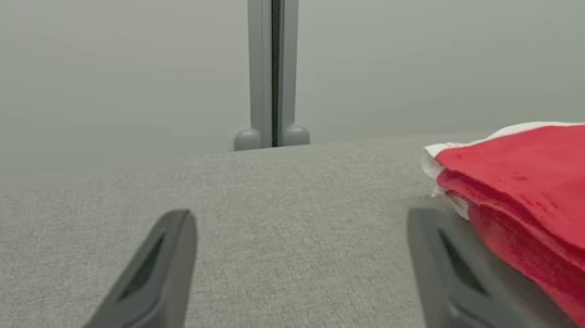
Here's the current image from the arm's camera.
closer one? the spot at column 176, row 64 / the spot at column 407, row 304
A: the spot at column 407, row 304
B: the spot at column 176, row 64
A
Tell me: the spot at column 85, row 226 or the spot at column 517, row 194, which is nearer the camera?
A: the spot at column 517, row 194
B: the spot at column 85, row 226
A
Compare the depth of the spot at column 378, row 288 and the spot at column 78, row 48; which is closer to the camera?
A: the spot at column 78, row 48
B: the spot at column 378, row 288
B
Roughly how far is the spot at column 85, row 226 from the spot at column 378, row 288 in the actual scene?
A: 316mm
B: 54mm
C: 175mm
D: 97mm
C
